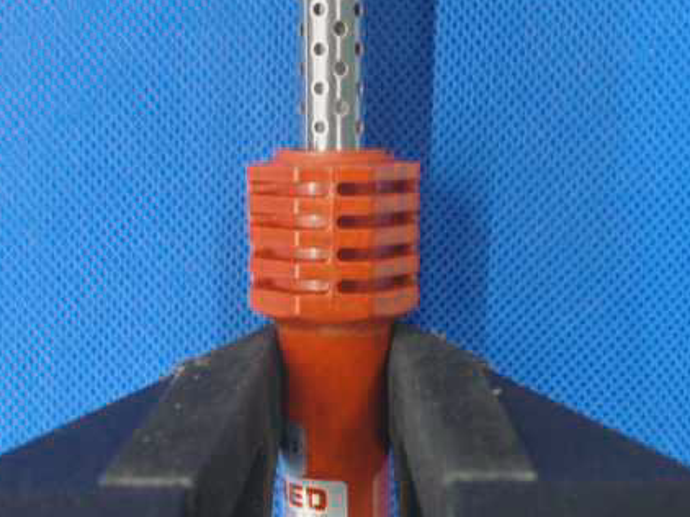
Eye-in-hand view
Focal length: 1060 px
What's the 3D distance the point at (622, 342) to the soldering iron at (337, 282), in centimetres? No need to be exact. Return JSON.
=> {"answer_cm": 4}
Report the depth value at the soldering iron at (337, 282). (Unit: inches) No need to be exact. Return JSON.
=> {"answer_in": 6}
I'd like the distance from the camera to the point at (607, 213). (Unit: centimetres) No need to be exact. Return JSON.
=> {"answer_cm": 15}
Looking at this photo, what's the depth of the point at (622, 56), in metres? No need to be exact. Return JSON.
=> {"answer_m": 0.15}
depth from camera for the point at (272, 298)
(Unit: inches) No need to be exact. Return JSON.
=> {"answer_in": 6}
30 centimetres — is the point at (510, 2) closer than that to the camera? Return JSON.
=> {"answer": true}
